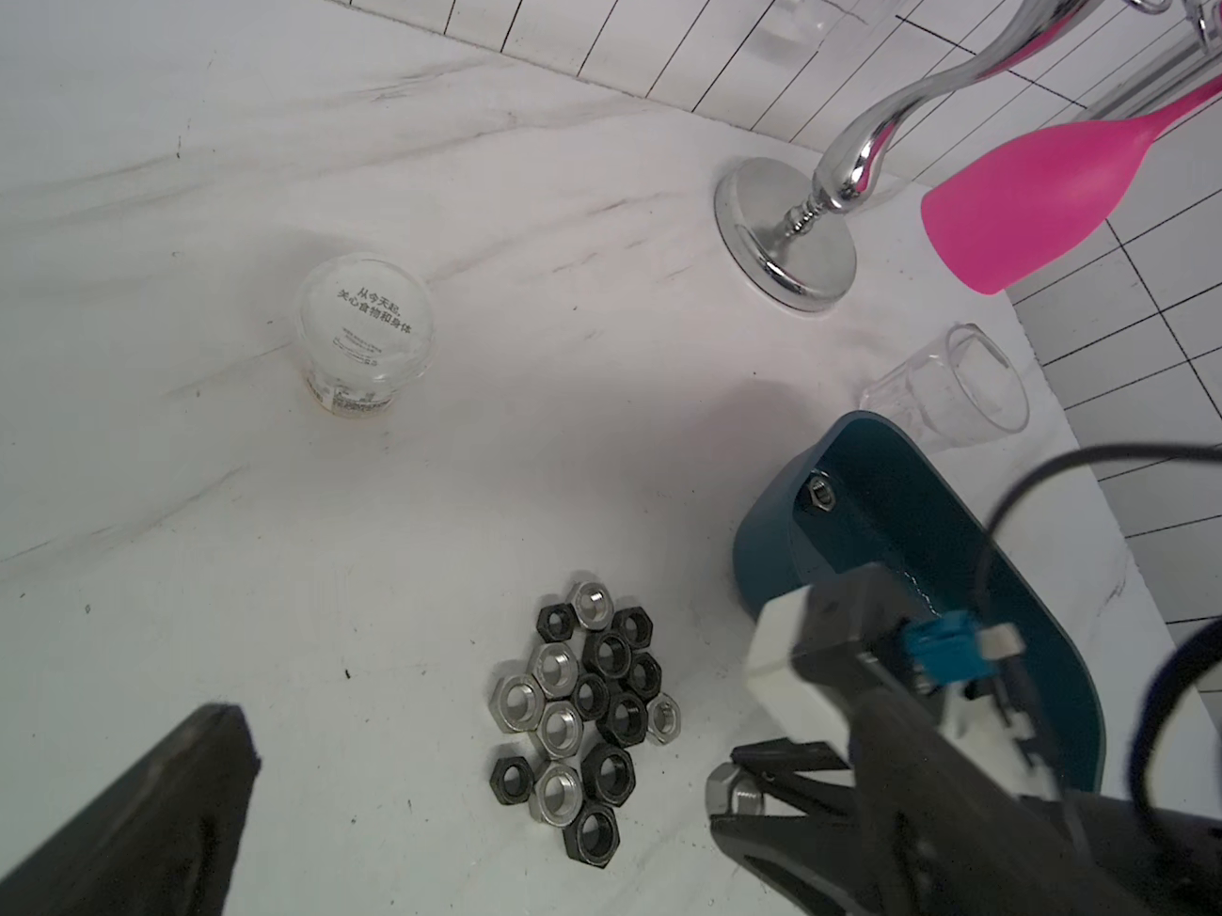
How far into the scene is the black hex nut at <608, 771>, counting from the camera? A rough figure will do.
13 in from the camera.
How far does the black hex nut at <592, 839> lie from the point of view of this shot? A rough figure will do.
Close to 12 in.
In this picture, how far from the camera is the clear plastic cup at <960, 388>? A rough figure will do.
Roughly 18 in from the viewpoint.
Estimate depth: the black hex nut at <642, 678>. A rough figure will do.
Estimated at 14 in.
